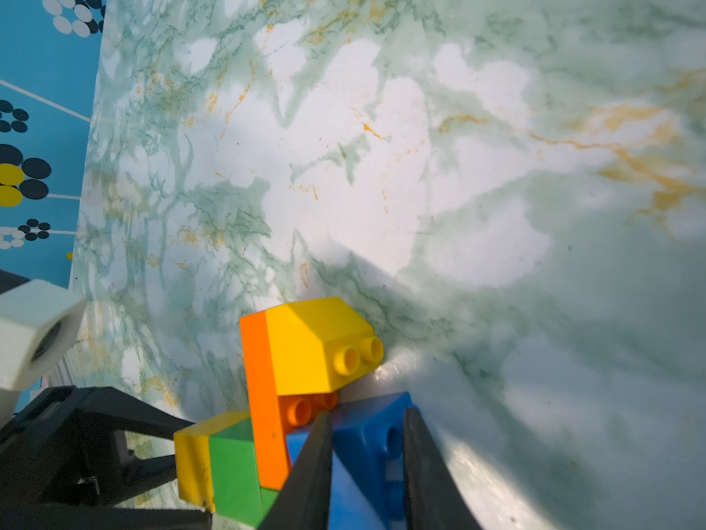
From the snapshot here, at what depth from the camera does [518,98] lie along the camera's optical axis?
0.091 metres

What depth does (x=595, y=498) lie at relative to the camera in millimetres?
79

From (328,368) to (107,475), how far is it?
168mm

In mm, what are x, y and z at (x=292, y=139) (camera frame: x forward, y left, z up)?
(152, 31, 60)

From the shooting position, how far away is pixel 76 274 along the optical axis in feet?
1.310

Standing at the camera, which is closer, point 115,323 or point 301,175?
point 301,175

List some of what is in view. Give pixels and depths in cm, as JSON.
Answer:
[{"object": "blue brick", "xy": [369, 440], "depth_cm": 8.8}]

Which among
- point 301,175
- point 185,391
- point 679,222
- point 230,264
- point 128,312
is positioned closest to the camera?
point 679,222

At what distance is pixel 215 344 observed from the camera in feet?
0.624

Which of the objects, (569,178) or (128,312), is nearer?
(569,178)

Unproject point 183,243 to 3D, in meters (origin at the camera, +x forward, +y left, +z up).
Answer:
(0.219, 0.124, 0.015)

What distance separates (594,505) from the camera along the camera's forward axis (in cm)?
7.9

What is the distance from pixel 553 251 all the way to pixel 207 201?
0.198m

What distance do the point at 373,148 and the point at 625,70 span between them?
3.10 inches

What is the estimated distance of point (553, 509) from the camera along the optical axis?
8.5cm

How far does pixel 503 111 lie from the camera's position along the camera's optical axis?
94mm

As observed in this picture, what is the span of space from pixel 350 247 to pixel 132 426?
15.7 cm

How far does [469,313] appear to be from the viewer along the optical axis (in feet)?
0.324
